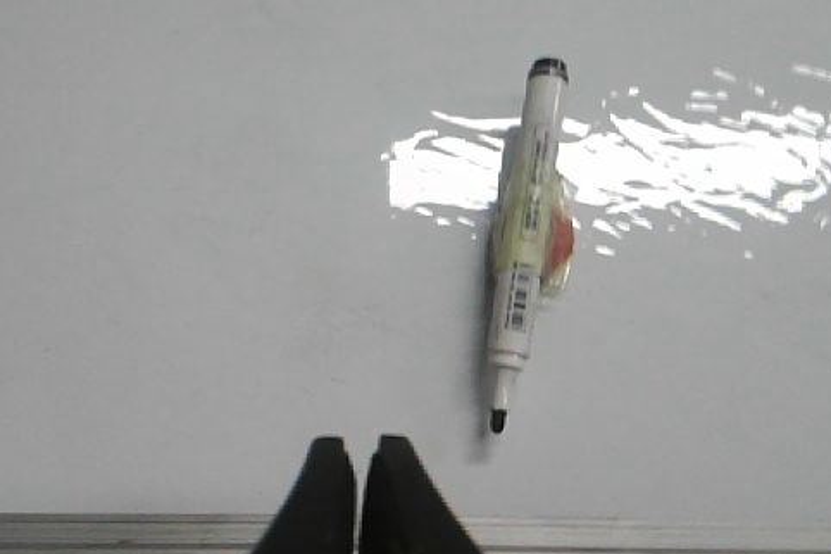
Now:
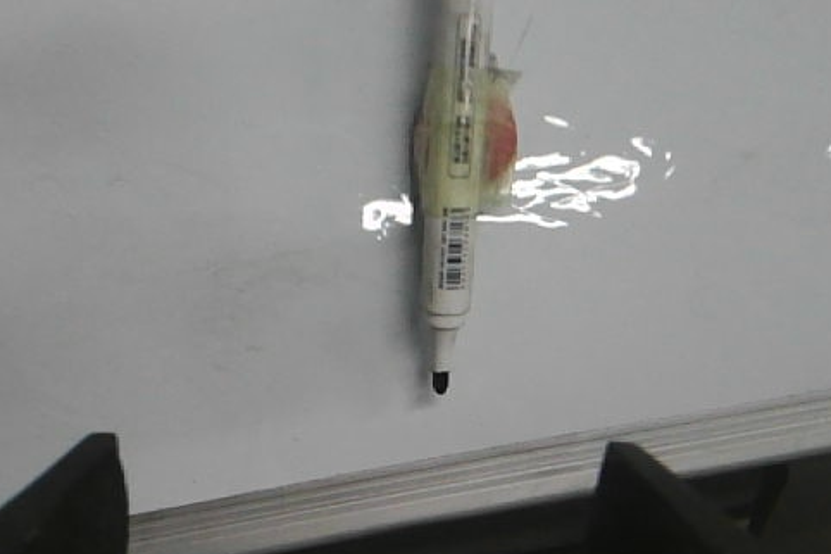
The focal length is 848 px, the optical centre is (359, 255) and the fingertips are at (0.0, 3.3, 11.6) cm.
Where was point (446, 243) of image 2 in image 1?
[514, 291]
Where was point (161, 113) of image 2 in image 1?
[298, 187]
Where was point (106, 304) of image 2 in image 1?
[227, 322]
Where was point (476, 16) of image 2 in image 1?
[549, 126]
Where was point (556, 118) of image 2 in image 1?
[604, 248]
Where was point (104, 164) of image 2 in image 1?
[249, 217]
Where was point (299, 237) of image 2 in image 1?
[389, 295]
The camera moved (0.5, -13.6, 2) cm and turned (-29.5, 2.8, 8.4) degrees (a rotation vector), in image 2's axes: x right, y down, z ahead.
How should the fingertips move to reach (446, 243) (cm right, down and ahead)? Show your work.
Match in image 1: (514, 291)
Lens distortion: small
With the camera's turn undone = (514, 291) rotated by (29.5, -2.8, -8.4) degrees = (457, -200)
Shift in y = -200 - 243 = -443 px
Pixels from centre = -200 - 255 = -455 px
Depth = (focal length * move down - pixels from centre * move ahead) / shift = (848 * (-13.6) - (-455) * 2) / (-443) = (-11532.8 - (-910)) / (-443) = -10622.8 / (-443) = 24.0 cm
Right of the camera = (x - centre x) * depth / focal length = (446 - 359) * 24.0 / 848 = 2.5 cm
Down from the camera = (y - centre y) * depth / focal length = (243 - 255) * 24.0 / 848 = -0.3 cm
Offset = (right, down, depth) - fingertips = (2.5, -0.3, 24.0) - (0.0, 3.3, 11.6) = (2.5, -3.6, 12.4) cm
Between the fingers? no
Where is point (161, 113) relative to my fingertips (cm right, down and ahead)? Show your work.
Match in image 1: (298, 187)
Lens distortion: small
With the camera's turn undone = (298, 187) rotated by (29.5, -2.8, -8.4) degrees = (191, -302)
Shift in y = -302 - 113 = -415 px
Pixels from centre = -302 - 255 = -557 px
Depth = (focal length * move down - pixels from centre * move ahead) / shift = (848 * (-13.6) - (-557) * 2) / (-415) = (-11532.8 - (-1114)) / (-415) = -10418.8 / (-415) = 25.1 cm
Right of the camera = (x - centre x) * depth / focal length = (161 - 359) * 25.1 / 848 = -5.9 cm
Down from the camera = (y - centre y) * depth / focal length = (113 - 255) * 25.1 / 848 = -4.2 cm
Offset = (right, down, depth) - fingertips = (-5.9, -4.2, 25.1) - (0.0, 3.3, 11.6) = (-5.9, -7.5, 13.5) cm
Between the fingers? no
